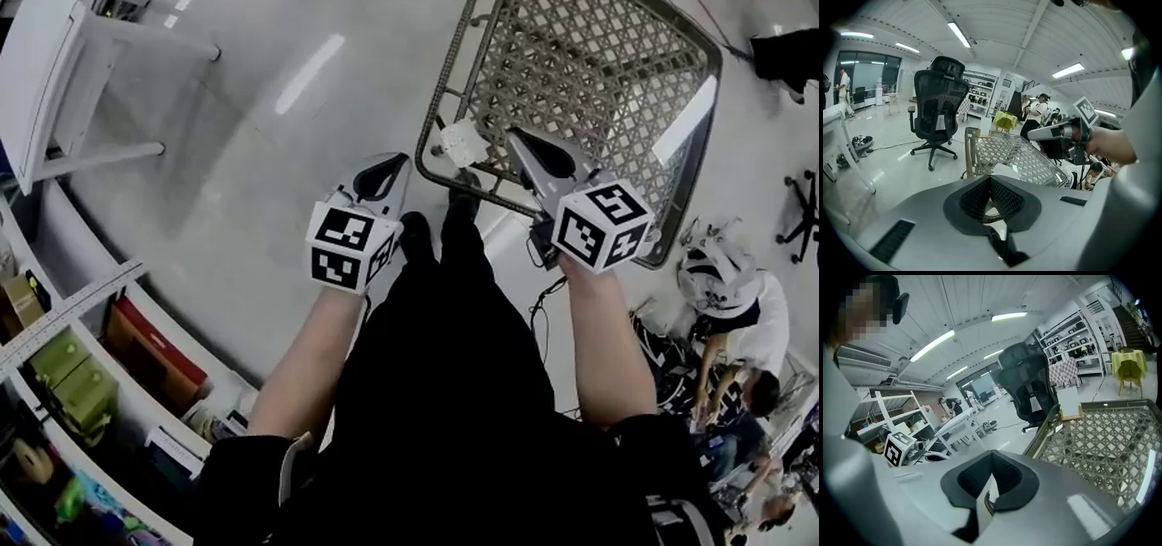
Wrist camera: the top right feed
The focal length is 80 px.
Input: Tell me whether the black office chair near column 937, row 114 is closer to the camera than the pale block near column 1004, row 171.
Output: nope
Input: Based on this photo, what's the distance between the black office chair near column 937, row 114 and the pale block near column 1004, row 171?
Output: About 75.3 centimetres, straight-line.
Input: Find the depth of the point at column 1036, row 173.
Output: 38.4 centimetres.
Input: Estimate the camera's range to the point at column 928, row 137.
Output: About 69.2 centimetres.
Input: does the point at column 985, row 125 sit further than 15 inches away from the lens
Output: yep
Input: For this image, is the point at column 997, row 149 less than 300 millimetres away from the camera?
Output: nope
